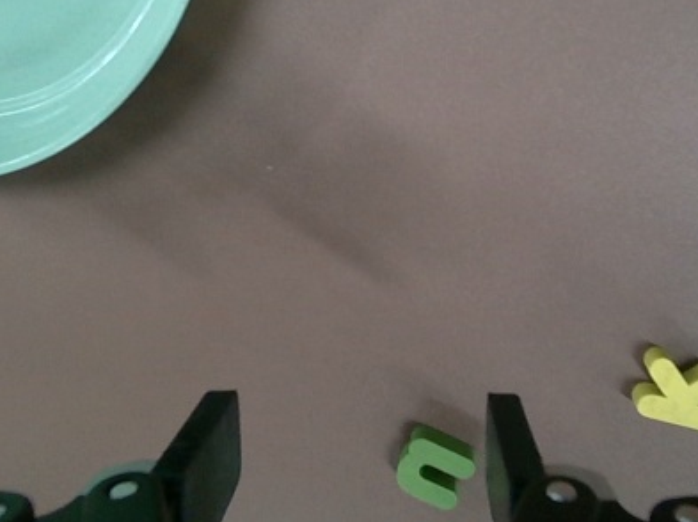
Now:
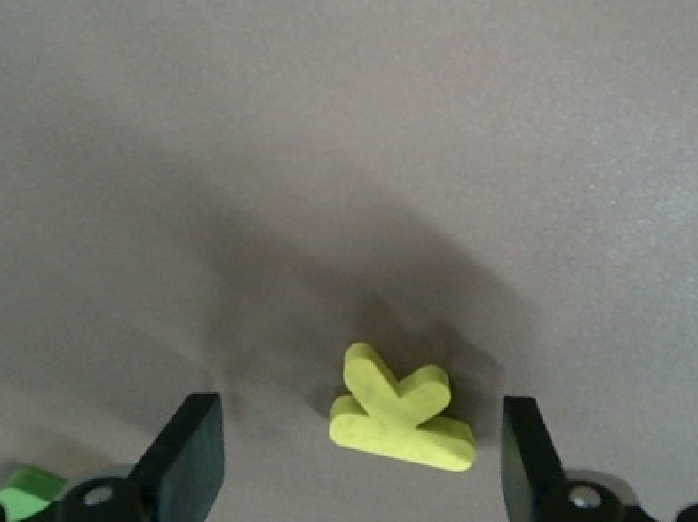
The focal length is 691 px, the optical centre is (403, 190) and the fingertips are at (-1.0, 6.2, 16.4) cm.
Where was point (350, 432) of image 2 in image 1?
[652, 408]
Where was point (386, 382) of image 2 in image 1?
[679, 374]
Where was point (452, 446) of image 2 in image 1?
out of view
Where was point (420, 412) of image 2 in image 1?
out of view
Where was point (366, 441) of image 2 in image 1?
[663, 414]
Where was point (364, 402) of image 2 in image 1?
[664, 387]
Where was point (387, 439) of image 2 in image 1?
[677, 413]
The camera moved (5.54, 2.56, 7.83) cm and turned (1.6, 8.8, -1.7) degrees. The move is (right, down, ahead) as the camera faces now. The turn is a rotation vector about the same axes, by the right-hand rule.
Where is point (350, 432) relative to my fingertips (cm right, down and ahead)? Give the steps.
Same point in image 1: (652, 408)
Lens distortion: small
Corrected for the turn = (652, 408) rotated by (-1.6, -8.8, 1.7) degrees = (533, 426)
Disparity in x = 533 - 350 = 183 px
Pixels from centre = 533 - 403 = 130 px
Depth = (focal length · move right - pixels from centre · move ahead) / disparity = (691 · 5.54 - 130 · 7.83) / 183 = (3828.14 - 1017.9) / 183 = 2810.24 / 183 = 15.4 cm
Right of the camera = (x - centre x) · depth / focal length = (350 - 403) · 15.4 / 691 = -1.2 cm
Down from the camera = (y - centre y) · depth / focal length = (432 - 190) · 15.4 / 691 = 5.4 cm
Offset = (right, down, depth) - fingertips = (-1.2, 5.4, 15.4) - (-1.0, 6.2, 16.4) = (-0.2, -0.8, -1.0) cm
Between the fingers? yes
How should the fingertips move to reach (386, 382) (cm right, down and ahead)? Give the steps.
Same point in image 1: (679, 374)
Lens distortion: small
Corrected for the turn = (679, 374) rotated by (-1.6, -8.8, 1.7) degrees = (558, 392)
Disparity in x = 558 - 386 = 172 px
Pixels from centre = 558 - 403 = 155 px
Depth = (focal length · move right - pixels from centre · move ahead) / disparity = (691 · 5.54 - 155 · 7.83) / 172 = (3828.14 - 1213.65) / 172 = 2614.49 / 172 = 15.2 cm
Right of the camera = (x - centre x) · depth / focal length = (386 - 403) · 15.2 / 691 = -0.4 cm
Down from the camera = (y - centre y) · depth / focal length = (382 - 190) · 15.2 / 691 = 4.2 cm
Offset = (right, down, depth) - fingertips = (-0.4, 4.2, 15.2) - (-1.0, 6.2, 16.4) = (0.6, -2.0, -1.2) cm
Between the fingers? no
